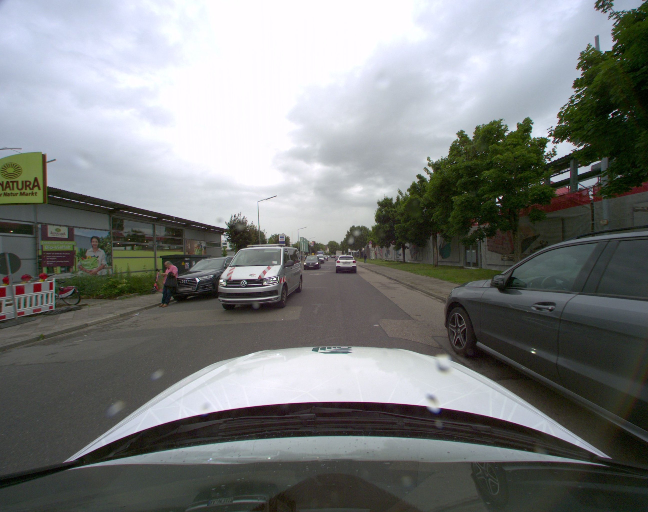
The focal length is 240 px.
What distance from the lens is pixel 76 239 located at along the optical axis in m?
13.3

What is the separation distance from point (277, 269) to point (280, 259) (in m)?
1.35

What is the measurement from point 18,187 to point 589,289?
14.2m

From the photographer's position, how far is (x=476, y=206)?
12.1m

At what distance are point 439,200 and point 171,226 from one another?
21.3 m

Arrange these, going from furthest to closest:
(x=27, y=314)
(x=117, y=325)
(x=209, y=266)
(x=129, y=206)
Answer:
(x=129, y=206) > (x=209, y=266) > (x=27, y=314) > (x=117, y=325)

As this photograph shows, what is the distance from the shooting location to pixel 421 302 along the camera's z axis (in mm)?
8057

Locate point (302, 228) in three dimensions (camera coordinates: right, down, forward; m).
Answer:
(-6.75, -6.53, 61.69)

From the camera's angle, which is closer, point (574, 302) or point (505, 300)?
point (574, 302)

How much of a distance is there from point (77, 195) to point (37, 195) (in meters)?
4.79

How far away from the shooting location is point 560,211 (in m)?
12.0

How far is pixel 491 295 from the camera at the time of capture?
9.89 feet

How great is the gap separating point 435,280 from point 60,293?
15997mm

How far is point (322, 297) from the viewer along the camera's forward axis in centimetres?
874

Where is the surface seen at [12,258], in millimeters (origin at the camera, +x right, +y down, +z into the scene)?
(-13874, 185, 10627)

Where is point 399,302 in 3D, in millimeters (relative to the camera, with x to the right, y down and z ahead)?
(2325, 1549, 7989)

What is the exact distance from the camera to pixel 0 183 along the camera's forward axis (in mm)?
8183

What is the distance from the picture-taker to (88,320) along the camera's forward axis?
22.9 ft

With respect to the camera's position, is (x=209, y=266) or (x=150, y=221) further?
(x=150, y=221)

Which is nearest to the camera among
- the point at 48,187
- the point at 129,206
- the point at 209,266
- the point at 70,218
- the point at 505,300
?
the point at 505,300

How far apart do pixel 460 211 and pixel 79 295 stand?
53.2 ft

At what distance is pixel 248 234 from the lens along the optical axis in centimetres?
2772

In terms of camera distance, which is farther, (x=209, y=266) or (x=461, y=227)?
(x=461, y=227)
